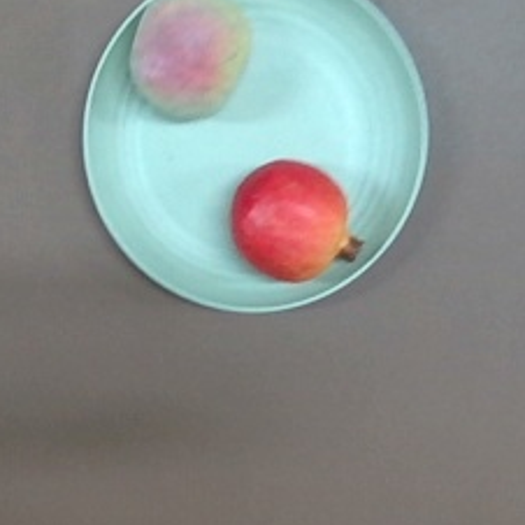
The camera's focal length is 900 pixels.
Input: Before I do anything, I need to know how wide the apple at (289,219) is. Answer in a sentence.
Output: For the apple at (289,219), the width is 7.3 cm.
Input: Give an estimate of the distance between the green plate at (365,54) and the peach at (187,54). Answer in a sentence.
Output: The vector from the green plate at (365,54) to the peach at (187,54) has a length of 12.6 cm.
